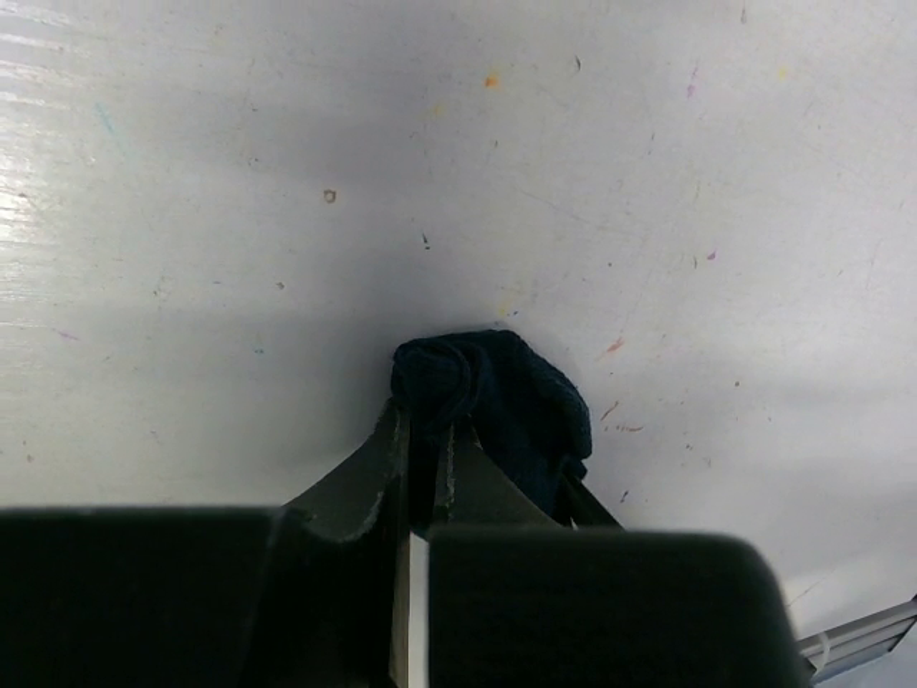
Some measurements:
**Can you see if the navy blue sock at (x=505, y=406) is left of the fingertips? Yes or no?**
No.

